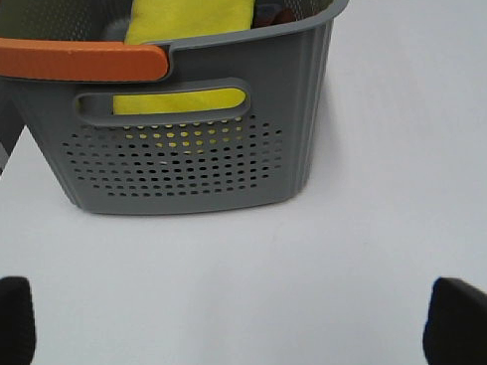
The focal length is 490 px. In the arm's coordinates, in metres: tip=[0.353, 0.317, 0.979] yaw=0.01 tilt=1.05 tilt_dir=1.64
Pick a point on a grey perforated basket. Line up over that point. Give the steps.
Grey perforated basket: pixel (206, 155)
Where the gripper would land: below the image
Error right in the image ~ -0.032 m
Error up in the image ~ 0.196 m
Image right, in the arm's axes = (cos(yaw), sin(yaw)) = (cos(0.01), sin(0.01)) = (1.000, 0.010)
Image up, in the arm's axes = (-sin(yaw), cos(yaw)) = (-0.010, 1.000)
Move = error right * image right + error up * image up = -0.032 * (1.000, 0.010) + 0.196 * (-0.010, 1.000) = (-0.034, 0.196) m
Target = tip + move = (0.353, 0.317) + (-0.034, 0.196) = (0.319, 0.513) m
Length of the move = sqrt((-0.034)**2 + 0.196**2) = 0.199 m
Lined up already (within 0.02 m)? 0.199 >= 0.02, so no
